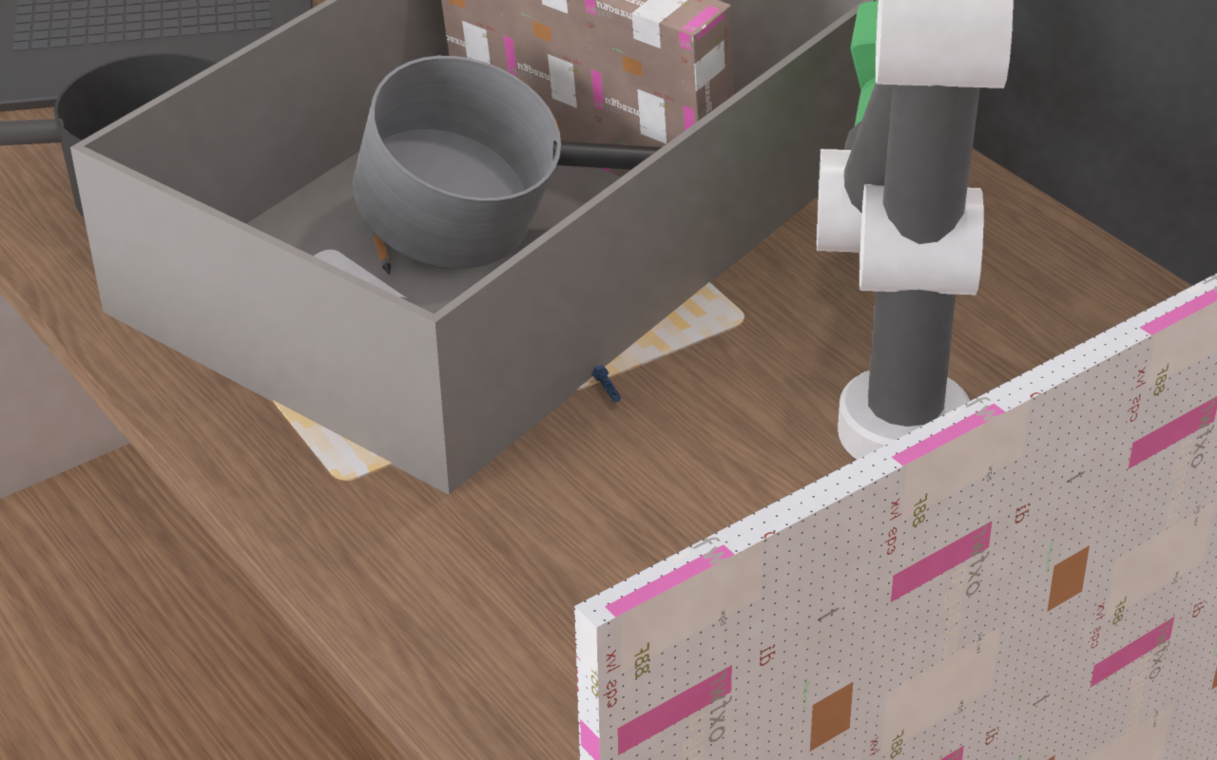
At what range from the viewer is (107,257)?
1878mm

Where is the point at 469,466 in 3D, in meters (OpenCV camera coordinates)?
(-0.110, 0.069, 1.744)

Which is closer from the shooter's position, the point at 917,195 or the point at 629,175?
the point at 917,195

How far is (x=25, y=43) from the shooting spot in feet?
7.452

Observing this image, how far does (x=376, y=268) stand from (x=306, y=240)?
80 mm

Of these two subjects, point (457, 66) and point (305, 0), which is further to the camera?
point (305, 0)

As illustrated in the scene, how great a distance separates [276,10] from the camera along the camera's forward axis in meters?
2.318

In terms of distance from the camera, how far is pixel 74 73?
222.4cm

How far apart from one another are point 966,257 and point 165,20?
40.63 inches

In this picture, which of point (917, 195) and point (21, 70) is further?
point (21, 70)

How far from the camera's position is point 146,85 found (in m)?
2.101

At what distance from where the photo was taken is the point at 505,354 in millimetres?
1724

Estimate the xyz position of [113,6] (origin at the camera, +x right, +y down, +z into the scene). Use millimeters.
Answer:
(-521, -394, 2331)

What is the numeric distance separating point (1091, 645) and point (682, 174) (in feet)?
1.780

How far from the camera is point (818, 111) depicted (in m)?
1.990

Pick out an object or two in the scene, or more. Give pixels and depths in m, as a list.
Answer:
- box [606,61]: 1.995 m

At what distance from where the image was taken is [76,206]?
2.050m

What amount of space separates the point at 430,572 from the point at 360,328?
0.638 ft
